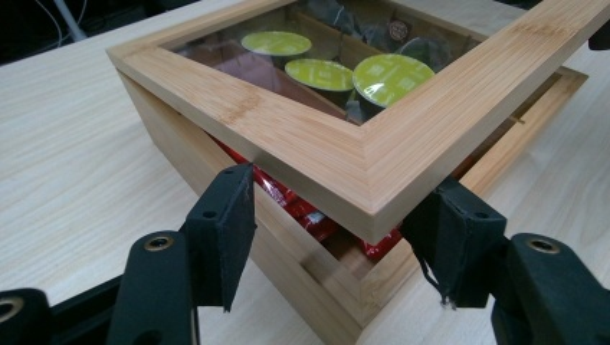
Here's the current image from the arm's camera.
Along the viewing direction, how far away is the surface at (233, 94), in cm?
12.7 centimetres
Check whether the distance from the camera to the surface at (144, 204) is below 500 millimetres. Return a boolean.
true
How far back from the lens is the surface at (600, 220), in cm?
21.8 centimetres
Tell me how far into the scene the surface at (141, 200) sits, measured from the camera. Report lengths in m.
0.234 metres
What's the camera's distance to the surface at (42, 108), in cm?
30.9 centimetres
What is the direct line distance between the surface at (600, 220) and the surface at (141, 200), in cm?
33.2 centimetres
